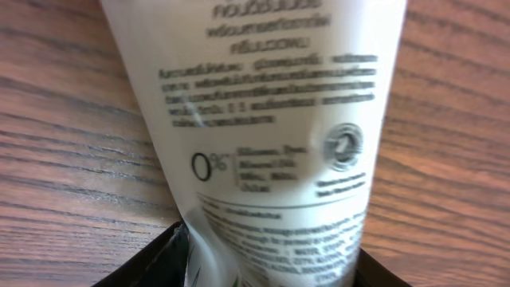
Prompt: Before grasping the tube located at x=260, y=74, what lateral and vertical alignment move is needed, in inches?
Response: That's 0.1 inches right and 2.4 inches up.

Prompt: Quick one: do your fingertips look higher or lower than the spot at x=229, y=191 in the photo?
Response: In the photo, the fingertips appear lower than the spot at x=229, y=191.

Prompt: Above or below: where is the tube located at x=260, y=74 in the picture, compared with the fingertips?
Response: The tube located at x=260, y=74 appears above the fingertips in the picture.

